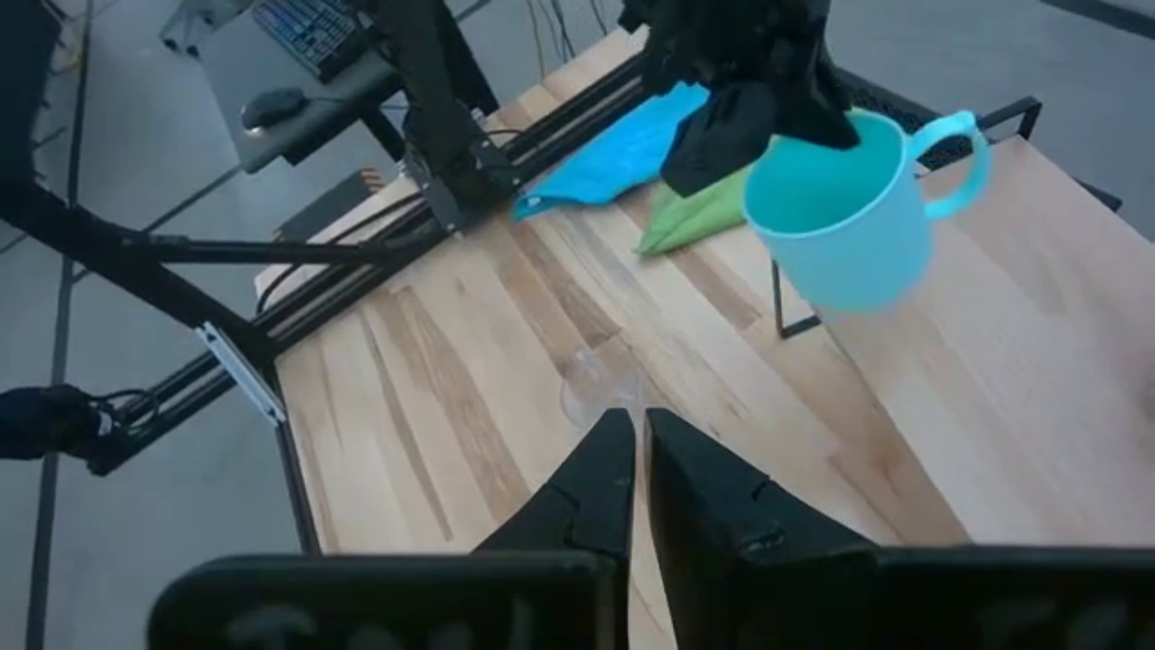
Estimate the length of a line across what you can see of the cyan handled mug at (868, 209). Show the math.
Actual span ≈ 12.6 cm
Edges: (766, 244), (989, 169)
Apparent span = √((989 - 766)² + (244 - 169)²) = 235 px
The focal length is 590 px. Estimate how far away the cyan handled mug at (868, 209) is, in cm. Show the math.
Depth = focal length × actual span / apparent span = 590 × 12.6 / 235 = 31.6 cm
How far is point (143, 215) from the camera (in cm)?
305.5
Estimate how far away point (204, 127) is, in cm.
333.3
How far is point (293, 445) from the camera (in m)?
0.723
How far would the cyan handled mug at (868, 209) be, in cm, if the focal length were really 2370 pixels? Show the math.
Depth = focal length × actual span / apparent span = 2370 × 12.6 / 235 = 127.1 cm
